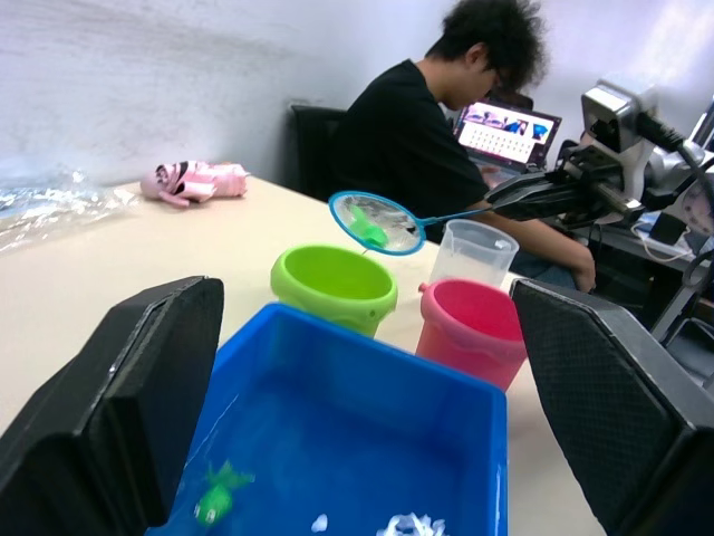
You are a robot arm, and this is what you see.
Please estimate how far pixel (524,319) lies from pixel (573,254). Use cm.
roughly 95.9 centimetres
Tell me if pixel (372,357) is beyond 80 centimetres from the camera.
no
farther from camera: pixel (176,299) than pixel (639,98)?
no
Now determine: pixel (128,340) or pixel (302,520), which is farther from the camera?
pixel (302,520)
